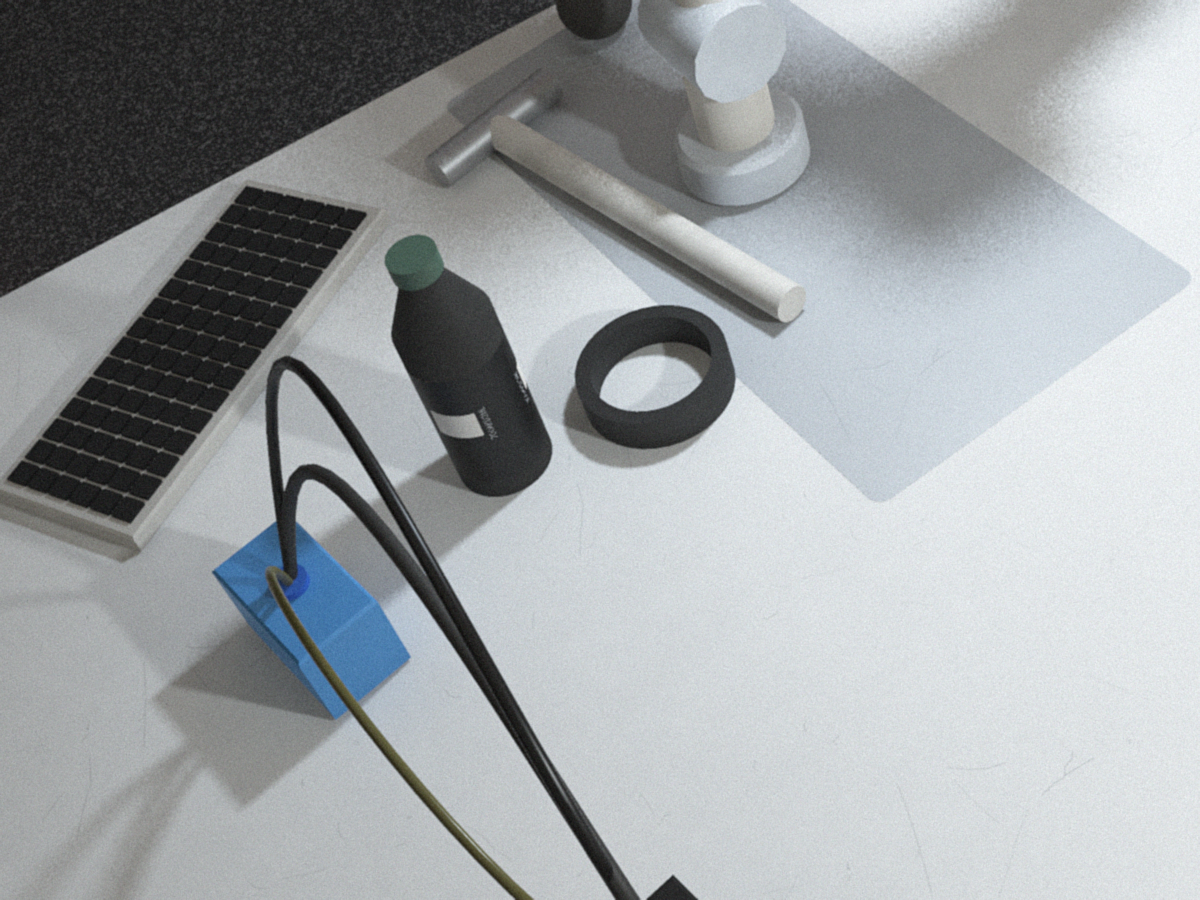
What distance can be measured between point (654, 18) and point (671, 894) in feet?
1.910

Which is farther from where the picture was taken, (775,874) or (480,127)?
(480,127)

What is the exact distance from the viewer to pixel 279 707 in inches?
42.55

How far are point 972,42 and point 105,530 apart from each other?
66.6 centimetres

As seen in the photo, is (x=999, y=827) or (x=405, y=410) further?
(x=405, y=410)

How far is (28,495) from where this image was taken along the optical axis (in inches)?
48.18

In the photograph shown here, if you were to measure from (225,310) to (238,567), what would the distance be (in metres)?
0.270

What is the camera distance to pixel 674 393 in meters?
1.156

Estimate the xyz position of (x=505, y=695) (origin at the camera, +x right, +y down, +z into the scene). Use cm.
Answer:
(-3.6, 9.3, 71.3)

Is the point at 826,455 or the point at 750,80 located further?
the point at 750,80

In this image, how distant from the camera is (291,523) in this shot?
1029 mm

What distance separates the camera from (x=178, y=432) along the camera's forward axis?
1.221 metres

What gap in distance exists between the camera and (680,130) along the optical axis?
1.254 meters

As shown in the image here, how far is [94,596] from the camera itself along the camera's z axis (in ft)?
3.845

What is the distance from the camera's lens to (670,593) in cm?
106.1

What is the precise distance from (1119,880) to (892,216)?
47.7cm

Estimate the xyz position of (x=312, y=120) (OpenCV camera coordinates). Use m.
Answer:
(-0.442, -0.507, 2.886)
